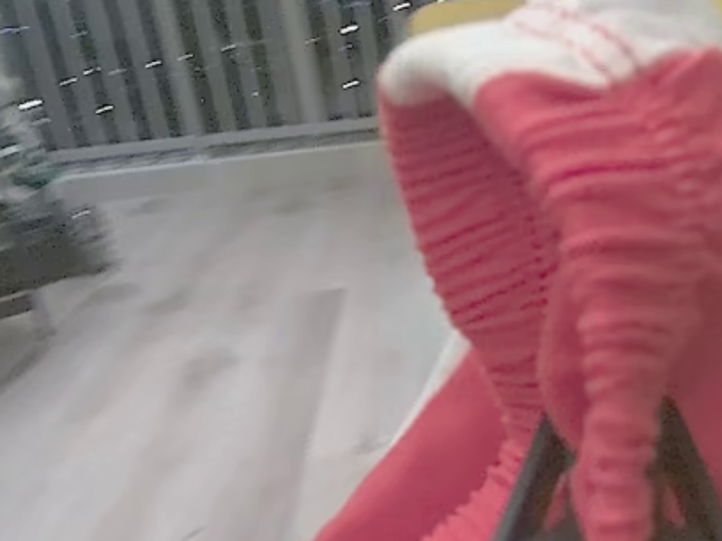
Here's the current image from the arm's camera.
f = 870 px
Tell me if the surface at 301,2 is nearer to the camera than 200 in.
Yes.
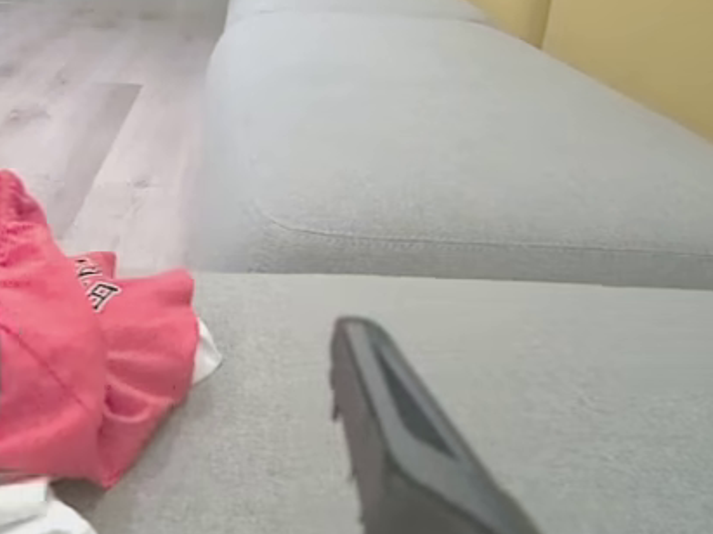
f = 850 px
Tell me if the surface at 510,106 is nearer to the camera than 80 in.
Yes.
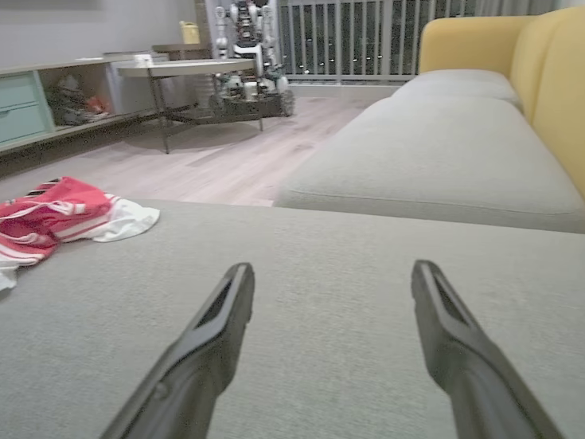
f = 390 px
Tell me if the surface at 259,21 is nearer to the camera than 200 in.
Yes.
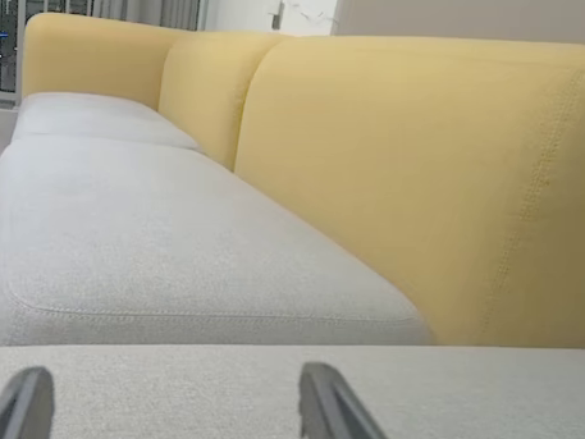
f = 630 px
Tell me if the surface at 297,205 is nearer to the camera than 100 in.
Yes.
